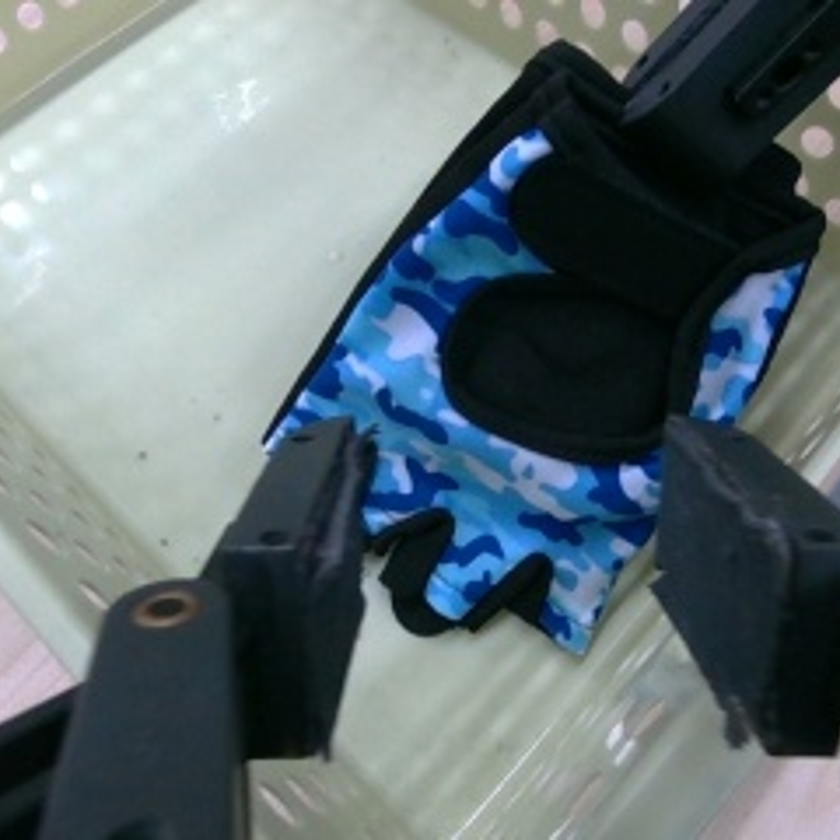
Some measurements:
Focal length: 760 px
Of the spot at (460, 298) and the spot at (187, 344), the spot at (187, 344) is lower.
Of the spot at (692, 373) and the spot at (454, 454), the spot at (692, 373) is higher.
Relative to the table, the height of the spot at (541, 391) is 42 millimetres.
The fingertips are 87 millimetres off the table.
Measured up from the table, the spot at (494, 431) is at 36 millimetres.
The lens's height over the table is 194 millimetres.
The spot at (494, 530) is 16 millimetres above the table.
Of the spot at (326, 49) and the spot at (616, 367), the spot at (616, 367) is higher.
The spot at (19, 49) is 18 millimetres above the table.
